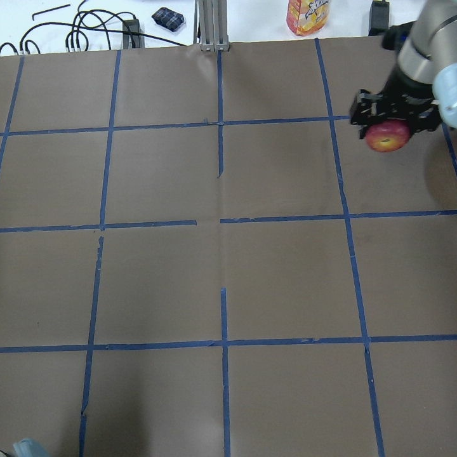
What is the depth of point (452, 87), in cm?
47.1
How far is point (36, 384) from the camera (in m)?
0.773
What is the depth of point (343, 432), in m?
0.715
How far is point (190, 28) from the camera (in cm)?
121.6
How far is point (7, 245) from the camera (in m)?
0.890
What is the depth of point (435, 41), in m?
0.517
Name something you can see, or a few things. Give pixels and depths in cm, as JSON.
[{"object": "aluminium frame post", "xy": [213, 14], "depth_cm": 97.6}, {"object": "orange juice bottle", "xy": [303, 17], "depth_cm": 116.6}, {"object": "black allen key", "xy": [61, 7], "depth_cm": 128.4}, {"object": "dark blue small pouch", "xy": [171, 19], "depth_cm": 120.6}]
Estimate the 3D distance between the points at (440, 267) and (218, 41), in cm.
69.1
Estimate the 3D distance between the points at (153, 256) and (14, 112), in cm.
50.4
